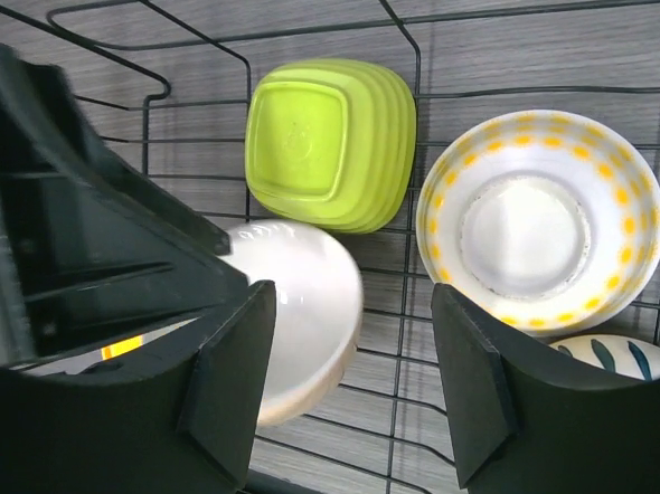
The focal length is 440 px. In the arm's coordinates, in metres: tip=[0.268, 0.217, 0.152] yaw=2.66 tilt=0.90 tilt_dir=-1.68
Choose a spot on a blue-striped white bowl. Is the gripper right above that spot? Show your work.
Blue-striped white bowl: pixel (632, 358)
Going straight down, the gripper lands at: (446, 259)
Gap right in the image: about 0.097 m
Gap up in the image: about -0.037 m
Image right, in the arm's axes = (cos(yaw), sin(yaw)) = (cos(2.66), sin(2.66)) = (-0.886, 0.463)
Image up, in the arm's axes = (-sin(yaw), cos(yaw)) = (-0.463, -0.886)
Move = gap right * image right + gap up * image up = 0.097 * (-0.886, 0.463) + (-0.037) * (-0.463, -0.886) = (-0.069, 0.078) m
Target = tip + move = (0.268, 0.217) + (-0.069, 0.078) = (0.199, 0.295) m
Length of the move = sqrt((-0.069)^2 + 0.078^2) = 0.104 m
Lined up (within 0.02 m)? 0.104 >= 0.02, so no
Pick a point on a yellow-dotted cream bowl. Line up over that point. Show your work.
Yellow-dotted cream bowl: pixel (543, 218)
Going straight down, the gripper lands at: (446, 259)
Gap right in the image: about 0.057 m
Gap up in the image: about 0.027 m
Image right, in the arm's axes = (cos(yaw), sin(yaw)) = (cos(2.66), sin(2.66)) = (-0.886, 0.463)
Image up, in the arm's axes = (-sin(yaw), cos(yaw)) = (-0.463, -0.886)
Move = gap right * image right + gap up * image up = 0.057 * (-0.886, 0.463) + 0.027 * (-0.463, -0.886) = (-0.063, 0.002) m
Target = tip + move = (0.268, 0.217) + (-0.063, 0.002) = (0.205, 0.219) m
Length of the move = sqrt((-0.063)^2 + 0.002^2) = 0.063 m
Lined up already (within 0.02 m)? 0.063 >= 0.02, so no
